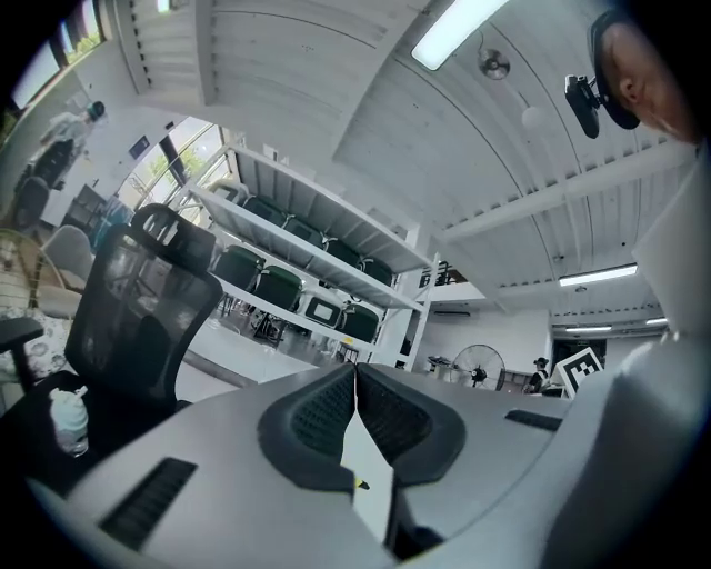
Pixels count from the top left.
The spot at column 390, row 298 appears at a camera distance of 60 inches.
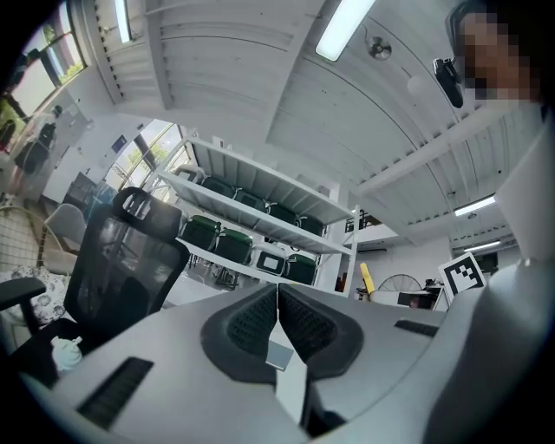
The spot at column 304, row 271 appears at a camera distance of 47 inches.
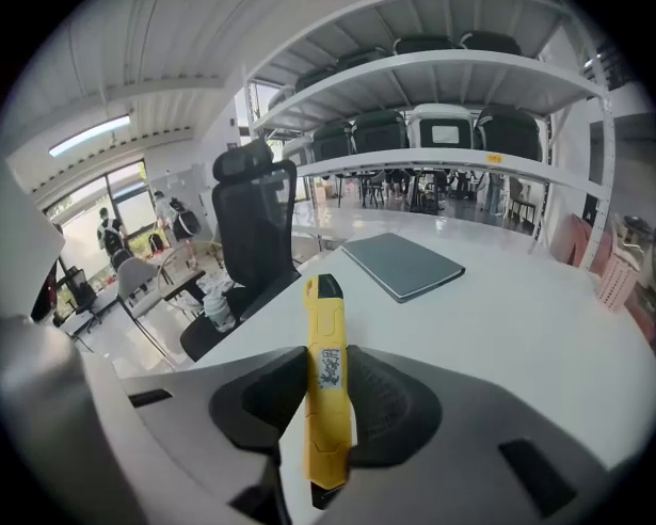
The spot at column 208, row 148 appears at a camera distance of 126 inches.
